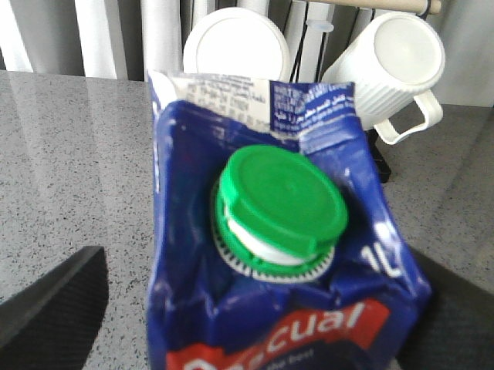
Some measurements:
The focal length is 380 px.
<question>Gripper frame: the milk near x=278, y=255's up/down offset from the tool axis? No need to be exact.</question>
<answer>Up by 26 mm.</answer>
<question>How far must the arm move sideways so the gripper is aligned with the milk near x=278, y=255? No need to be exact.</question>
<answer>Right by 7 mm.</answer>
